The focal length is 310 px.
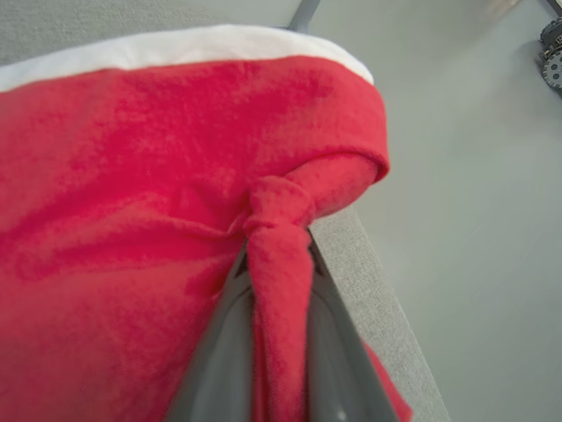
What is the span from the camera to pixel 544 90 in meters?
1.569

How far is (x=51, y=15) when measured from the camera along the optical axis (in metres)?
0.172

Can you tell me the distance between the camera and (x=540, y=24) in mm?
2036

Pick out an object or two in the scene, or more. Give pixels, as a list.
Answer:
- garment (86, 187)
- grey table (372, 294)

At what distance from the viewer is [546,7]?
90.03 inches

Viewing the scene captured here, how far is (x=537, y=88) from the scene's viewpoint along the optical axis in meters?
1.535
